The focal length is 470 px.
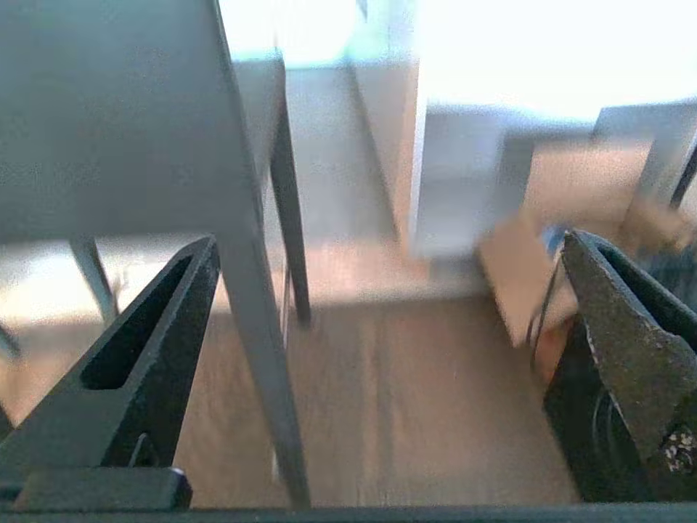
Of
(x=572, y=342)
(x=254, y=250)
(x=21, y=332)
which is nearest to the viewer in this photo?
(x=254, y=250)

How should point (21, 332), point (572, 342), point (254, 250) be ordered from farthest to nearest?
1. point (21, 332)
2. point (572, 342)
3. point (254, 250)

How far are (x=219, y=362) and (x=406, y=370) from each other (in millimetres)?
370

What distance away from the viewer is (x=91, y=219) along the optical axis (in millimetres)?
349

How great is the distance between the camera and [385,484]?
731 mm

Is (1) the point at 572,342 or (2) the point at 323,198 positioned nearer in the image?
(1) the point at 572,342

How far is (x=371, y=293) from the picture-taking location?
106.3 centimetres

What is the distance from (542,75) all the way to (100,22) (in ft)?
2.561

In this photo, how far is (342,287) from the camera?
108.7 centimetres

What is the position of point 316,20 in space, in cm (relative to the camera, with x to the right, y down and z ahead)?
(-15.0, -113.7, 220.4)

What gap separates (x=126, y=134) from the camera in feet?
1.034

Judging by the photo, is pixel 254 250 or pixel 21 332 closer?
pixel 254 250

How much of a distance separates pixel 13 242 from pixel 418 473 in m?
0.641

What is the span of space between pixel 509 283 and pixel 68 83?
2.382 feet

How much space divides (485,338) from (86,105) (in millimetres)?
834

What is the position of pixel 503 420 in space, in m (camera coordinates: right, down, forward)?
(0.275, 0.281, 0.810)

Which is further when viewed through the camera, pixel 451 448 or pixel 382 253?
pixel 382 253

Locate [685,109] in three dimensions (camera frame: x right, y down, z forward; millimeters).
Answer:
(642, -289, 861)

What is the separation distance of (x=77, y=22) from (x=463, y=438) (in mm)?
766

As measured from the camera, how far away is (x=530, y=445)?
0.774m

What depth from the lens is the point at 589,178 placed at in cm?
88.8

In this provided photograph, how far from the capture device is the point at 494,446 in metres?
0.775

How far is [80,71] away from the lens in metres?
0.289
